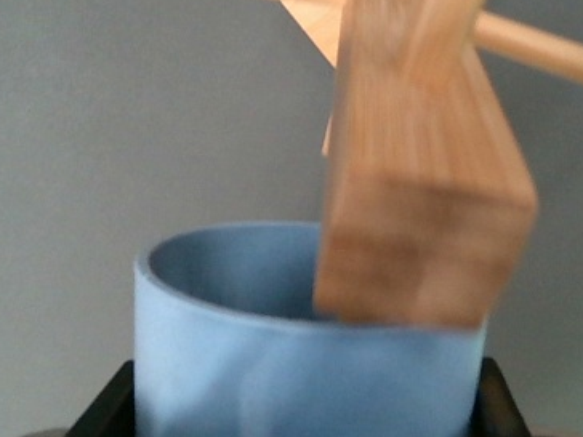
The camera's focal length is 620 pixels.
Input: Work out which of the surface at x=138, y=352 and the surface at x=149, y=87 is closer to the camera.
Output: Pretty sure it's the surface at x=138, y=352.
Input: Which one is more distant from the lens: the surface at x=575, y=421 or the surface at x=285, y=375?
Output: I'd go with the surface at x=575, y=421.
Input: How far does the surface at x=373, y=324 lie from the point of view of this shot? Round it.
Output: Maybe 10 cm.
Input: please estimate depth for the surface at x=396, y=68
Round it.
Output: I'd say 11 cm.
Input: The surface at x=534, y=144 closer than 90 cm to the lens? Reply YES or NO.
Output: YES
